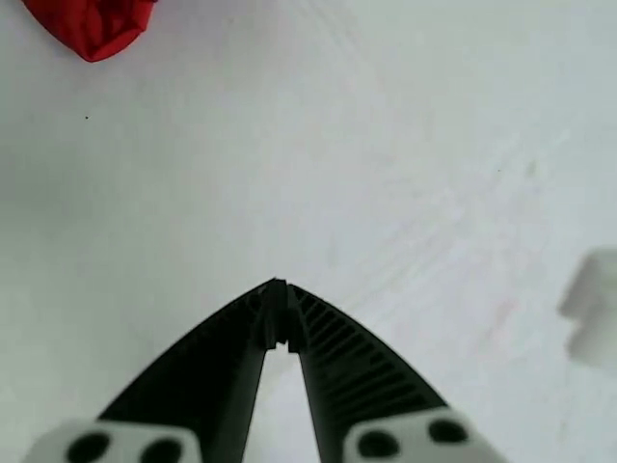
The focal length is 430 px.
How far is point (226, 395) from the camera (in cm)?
8.6
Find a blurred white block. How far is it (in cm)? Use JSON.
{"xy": [591, 308], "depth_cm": 23.9}
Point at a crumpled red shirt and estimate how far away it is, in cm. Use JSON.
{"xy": [92, 25], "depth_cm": 18.8}
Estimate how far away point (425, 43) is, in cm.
21.4
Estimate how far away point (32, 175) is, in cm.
21.2
